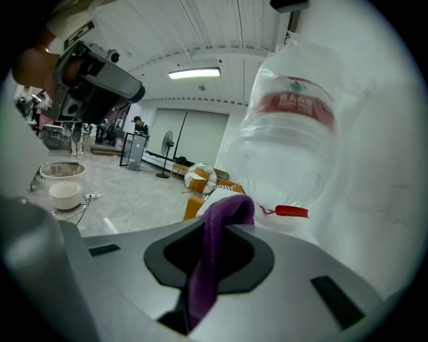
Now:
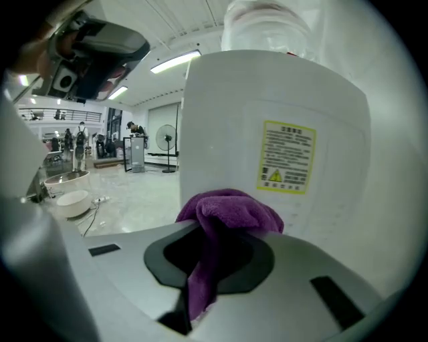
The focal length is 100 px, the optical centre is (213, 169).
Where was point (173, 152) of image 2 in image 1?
[171, 157]
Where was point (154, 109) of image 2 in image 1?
[163, 109]
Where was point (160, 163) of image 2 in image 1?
[156, 165]
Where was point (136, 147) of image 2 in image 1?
[137, 145]
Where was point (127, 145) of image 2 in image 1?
[128, 139]
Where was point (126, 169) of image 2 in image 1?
[121, 164]
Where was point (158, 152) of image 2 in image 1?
[156, 153]
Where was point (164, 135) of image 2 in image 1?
[167, 140]
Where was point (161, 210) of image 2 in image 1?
[149, 220]
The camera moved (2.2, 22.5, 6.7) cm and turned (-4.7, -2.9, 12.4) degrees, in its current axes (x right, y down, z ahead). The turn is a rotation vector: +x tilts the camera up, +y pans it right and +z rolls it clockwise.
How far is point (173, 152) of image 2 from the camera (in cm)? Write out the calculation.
Match in image 1: (171, 157)
Lens distortion: small
Corrected for the turn = (171, 157) rotated by (4.7, 2.9, -12.4) degrees = (174, 158)
Parallax in y = 158 − 152 = 6 px, too small to triangulate
Estimated depth ≈ 403.4 cm
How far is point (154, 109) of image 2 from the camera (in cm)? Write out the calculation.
Match in image 1: (163, 109)
Lens distortion: too large to triangulate
Estimated depth ≈ 391.8 cm
